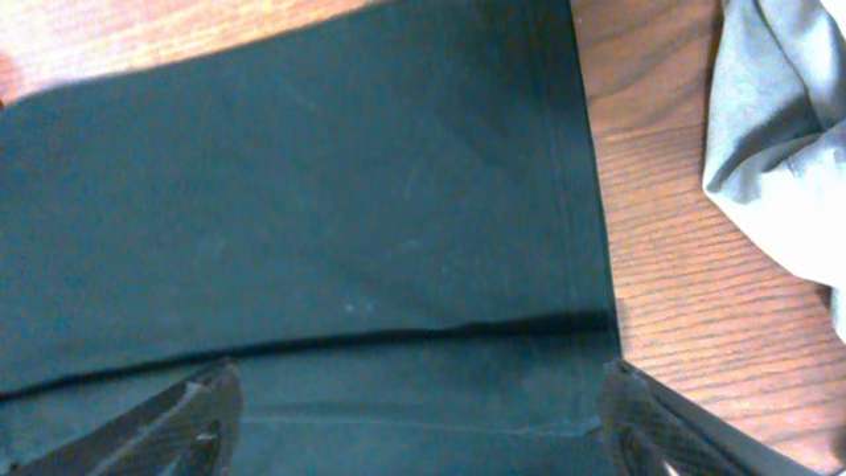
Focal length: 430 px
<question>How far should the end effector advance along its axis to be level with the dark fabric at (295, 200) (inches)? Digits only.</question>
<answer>6.4</answer>
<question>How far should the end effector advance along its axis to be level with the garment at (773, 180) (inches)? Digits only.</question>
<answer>3.6</answer>
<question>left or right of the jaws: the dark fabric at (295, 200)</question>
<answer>left</answer>
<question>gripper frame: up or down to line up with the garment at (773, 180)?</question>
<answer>up</answer>
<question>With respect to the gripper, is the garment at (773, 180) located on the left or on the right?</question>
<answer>right</answer>
